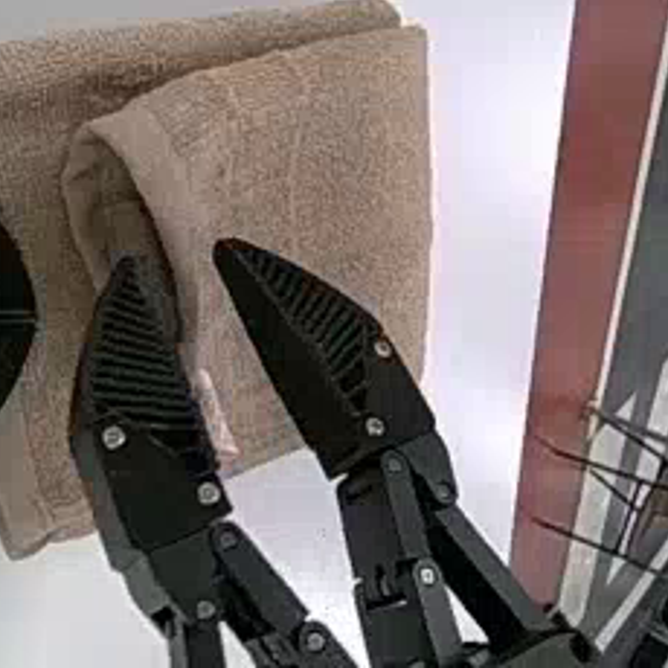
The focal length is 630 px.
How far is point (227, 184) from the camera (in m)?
0.205
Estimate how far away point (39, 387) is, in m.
0.214
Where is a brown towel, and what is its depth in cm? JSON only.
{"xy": [262, 152], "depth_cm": 21.1}
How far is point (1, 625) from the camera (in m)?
0.261
